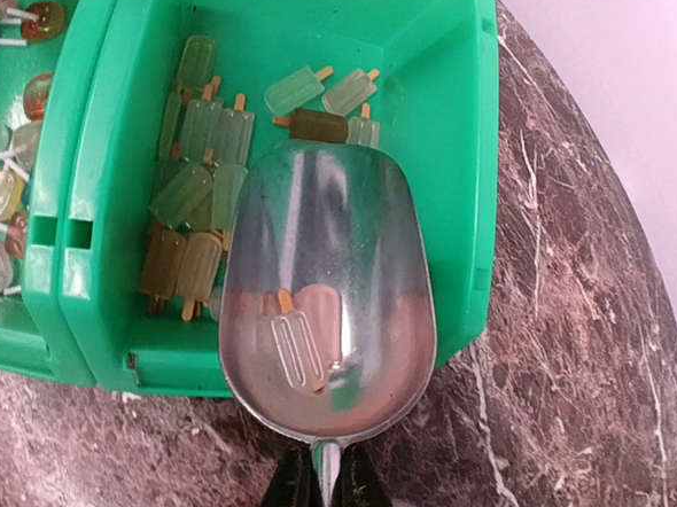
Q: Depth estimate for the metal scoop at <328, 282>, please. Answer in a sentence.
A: The metal scoop at <328, 282> sits about 4 inches away.
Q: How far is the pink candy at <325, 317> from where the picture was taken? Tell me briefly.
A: About 4 inches from the camera.
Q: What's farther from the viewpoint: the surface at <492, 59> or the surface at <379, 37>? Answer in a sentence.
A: My answer is the surface at <379, 37>.
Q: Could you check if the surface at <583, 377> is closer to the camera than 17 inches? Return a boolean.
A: True
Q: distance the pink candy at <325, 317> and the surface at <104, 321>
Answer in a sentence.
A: It comes to 2 inches.
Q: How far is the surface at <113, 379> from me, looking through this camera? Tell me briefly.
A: Roughly 4 inches from the viewpoint.
